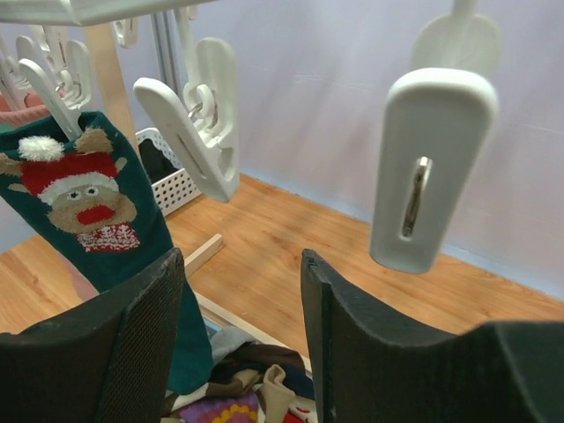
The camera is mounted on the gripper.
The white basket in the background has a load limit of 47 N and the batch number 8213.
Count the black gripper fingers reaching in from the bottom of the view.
Two fingers.
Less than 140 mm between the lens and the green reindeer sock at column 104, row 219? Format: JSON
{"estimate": false}
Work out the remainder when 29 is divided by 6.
Five.
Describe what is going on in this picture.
A black gripper is in front of a white hanger with clothes pegs, where a green sock with a reindeer design hangs above a pile of colourful fabric on a wooden floor.
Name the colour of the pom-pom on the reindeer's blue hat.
The reindeer's hat is red rather than blue, and its pom-pom is white.
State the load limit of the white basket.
The white basket's load limit is 47 N.
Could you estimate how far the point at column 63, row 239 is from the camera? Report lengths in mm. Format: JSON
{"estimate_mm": 230}
